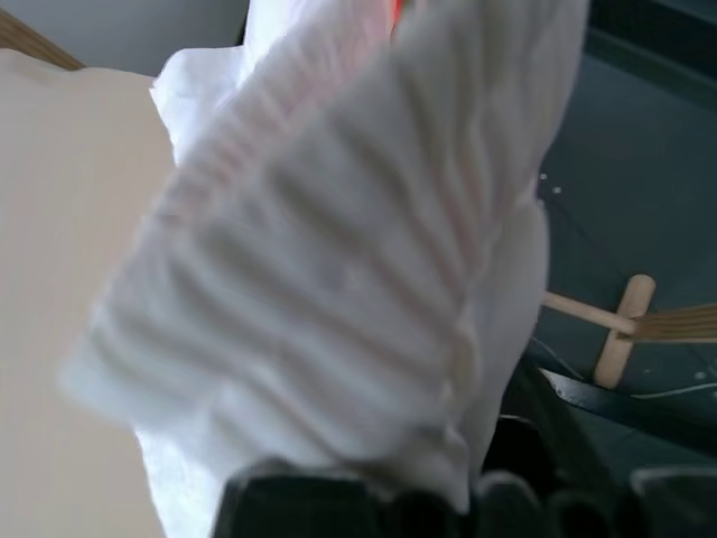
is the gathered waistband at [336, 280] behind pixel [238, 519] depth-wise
Yes
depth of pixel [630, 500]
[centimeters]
Its depth is about 5.1 centimeters.
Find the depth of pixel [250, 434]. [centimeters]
7.7 centimeters from the camera.
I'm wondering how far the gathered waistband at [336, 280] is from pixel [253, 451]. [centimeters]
My estimate is 3.3 centimeters.
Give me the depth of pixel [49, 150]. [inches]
Close to 14.6 inches.
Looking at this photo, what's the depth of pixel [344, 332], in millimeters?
Depth: 80 millimeters.
